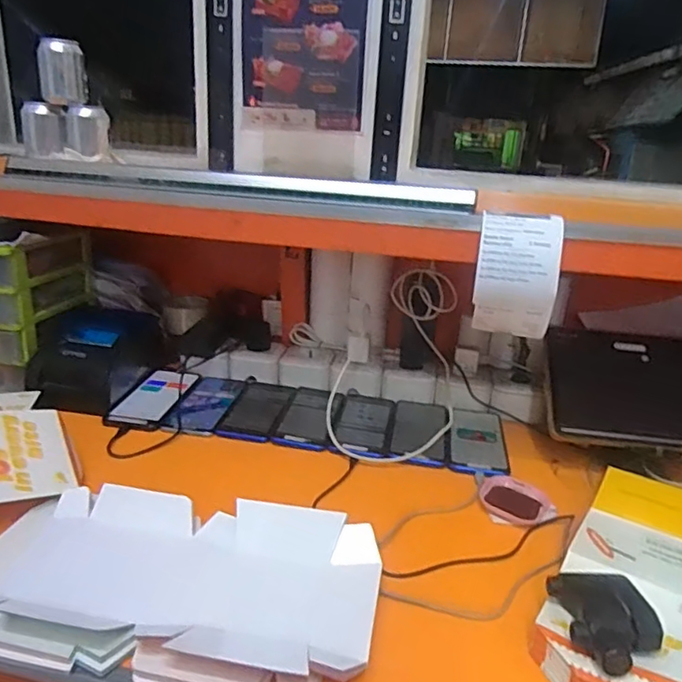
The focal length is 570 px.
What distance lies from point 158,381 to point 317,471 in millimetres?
355

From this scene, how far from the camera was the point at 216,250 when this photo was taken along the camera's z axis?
1.129m

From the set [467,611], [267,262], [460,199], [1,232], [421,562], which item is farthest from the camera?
[267,262]

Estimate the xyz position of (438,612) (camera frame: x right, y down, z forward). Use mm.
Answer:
(83, 232, 490)

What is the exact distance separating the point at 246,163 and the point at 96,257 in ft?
0.996

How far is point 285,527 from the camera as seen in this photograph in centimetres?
53.9

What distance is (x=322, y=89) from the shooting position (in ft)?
3.069

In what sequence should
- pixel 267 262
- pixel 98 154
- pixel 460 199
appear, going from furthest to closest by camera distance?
1. pixel 267 262
2. pixel 98 154
3. pixel 460 199

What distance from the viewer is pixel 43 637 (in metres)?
0.441

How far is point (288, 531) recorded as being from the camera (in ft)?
1.758

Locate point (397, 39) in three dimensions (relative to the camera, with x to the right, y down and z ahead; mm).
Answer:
(88, -470, 889)

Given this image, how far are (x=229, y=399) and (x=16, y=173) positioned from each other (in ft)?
1.394

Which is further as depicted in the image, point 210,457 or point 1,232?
point 1,232

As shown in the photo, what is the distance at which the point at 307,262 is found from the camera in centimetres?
95.5

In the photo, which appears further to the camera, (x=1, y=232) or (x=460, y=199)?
(x=1, y=232)

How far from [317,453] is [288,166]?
0.506 m

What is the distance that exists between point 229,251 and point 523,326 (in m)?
0.679

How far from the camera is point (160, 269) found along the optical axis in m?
1.080

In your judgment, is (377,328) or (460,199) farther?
(377,328)

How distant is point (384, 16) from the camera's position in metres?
0.883

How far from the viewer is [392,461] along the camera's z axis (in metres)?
0.714

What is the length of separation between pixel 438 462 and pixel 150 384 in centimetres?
46.8

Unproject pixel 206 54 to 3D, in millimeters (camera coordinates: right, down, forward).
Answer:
(-227, -484, 961)
